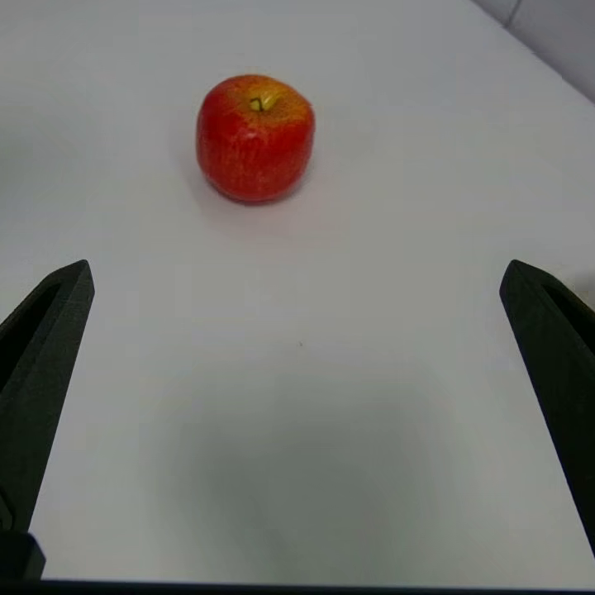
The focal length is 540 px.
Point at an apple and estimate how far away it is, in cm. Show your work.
Location: (257, 116)
Edge pixels: (246, 202), (261, 75)
Size in the image = sqrt((261 - 246)^2 + (202 - 75)^2) = 128 px
Physical size ≈ 7.9 cm
Depth = focal length * physical size / size in the image = 540 * 7.9 / 128 = 33.3 cm
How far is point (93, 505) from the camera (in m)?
0.247
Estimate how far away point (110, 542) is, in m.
0.238
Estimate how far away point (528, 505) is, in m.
0.267
